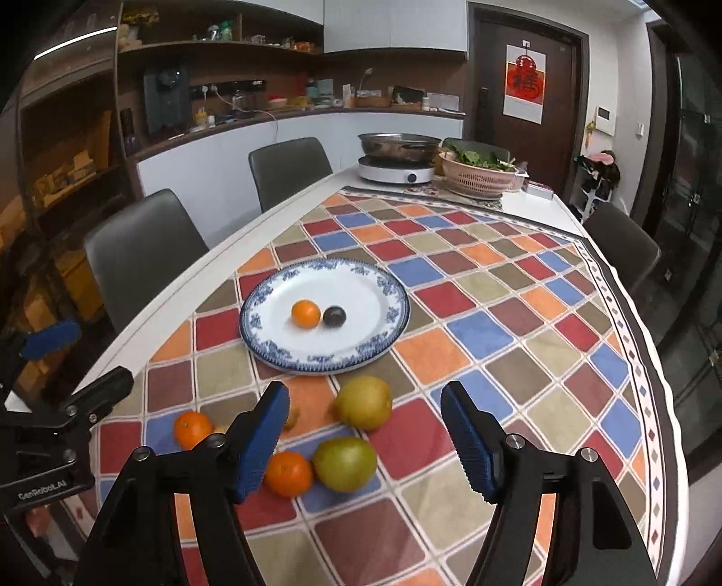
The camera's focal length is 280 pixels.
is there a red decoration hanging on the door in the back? yes, there is
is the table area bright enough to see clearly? yes, it's well lit
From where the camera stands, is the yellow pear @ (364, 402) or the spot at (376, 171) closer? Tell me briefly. The yellow pear @ (364, 402) is nearer the lens.
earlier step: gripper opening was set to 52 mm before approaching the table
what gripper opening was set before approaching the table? it was set to 52 mm.
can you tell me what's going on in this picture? a robot gripper is reaching over a dining table with a colorful checkered cover, some fruit and a patterned plate, with chairs and shelves in the background.
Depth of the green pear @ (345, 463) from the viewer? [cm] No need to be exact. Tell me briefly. That's 18 centimeters.
